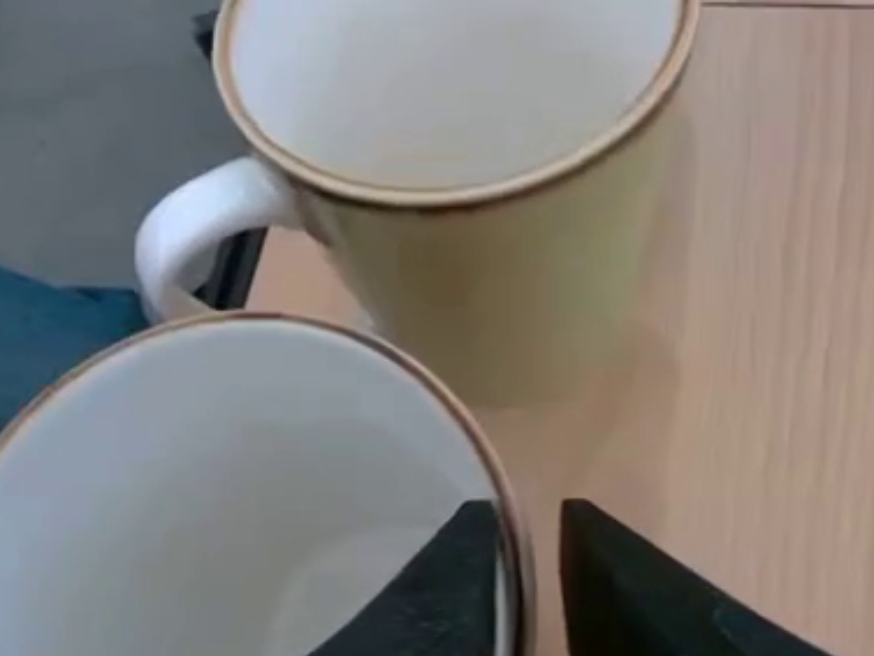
Input: how far is the hand from the red-brown mug at (191, 534) at the finger tips
(A) 2.7 inches (B) 1.4 inches (C) 0.4 inches (D) 0.7 inches
Output: (A)
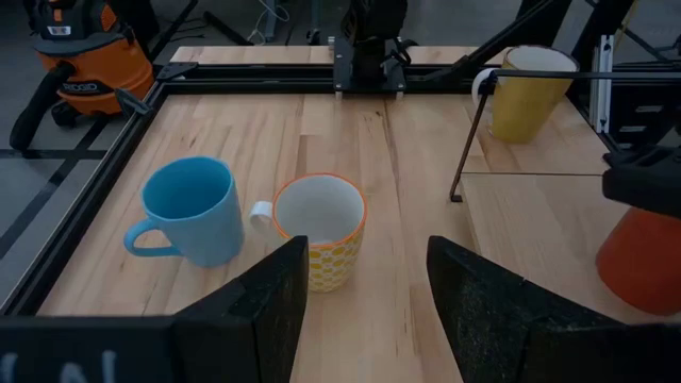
Input: how far is the hand from the yellow-patterned mug at (320, 228) at the finger tips
(A) 4.7 inches (B) 9.2 inches
Output: (B)
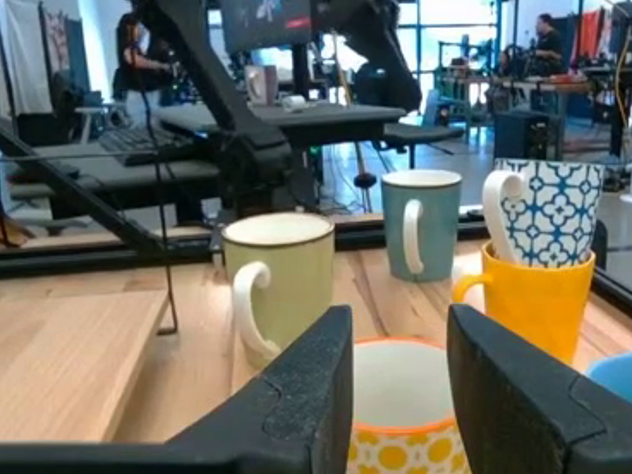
Input: how far is the hand from the yellow-patterned mug at (401, 433) at the finger tips
(A) 5.5 inches (B) 10.6 inches
Output: (A)
